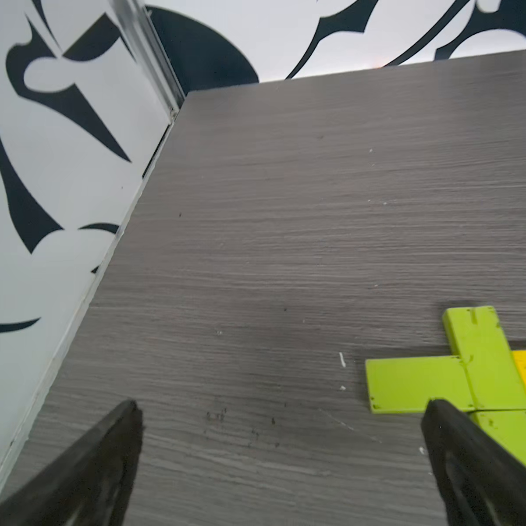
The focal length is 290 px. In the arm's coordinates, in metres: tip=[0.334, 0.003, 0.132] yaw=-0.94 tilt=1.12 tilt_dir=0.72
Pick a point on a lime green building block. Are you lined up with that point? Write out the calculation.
Lime green building block: at (513, 430)
Going straight down, the gripper lands at: (312, 453)
Offset right in the image ≈ 0.118 m
Offset up in the image ≈ 0.008 m
Image right, in the arm's axes = (cos(yaw), sin(yaw)) = (cos(-0.94), sin(-0.94)) = (0.590, -0.808)
Image up, in the arm's axes = (-sin(yaw), cos(yaw)) = (0.808, 0.590)
Move = offset right * image right + offset up * image up = 0.118 * (0.590, -0.808) + 0.008 * (0.808, 0.590) = (0.076, -0.091) m
New position = tip + move = (0.334, 0.003) + (0.076, -0.091) = (0.410, -0.088) m
Length of the move = sqrt(0.076^2 + (-0.091)^2) = 0.119 m
Lined up (within 0.02 m)? 0.119 >= 0.02, so no
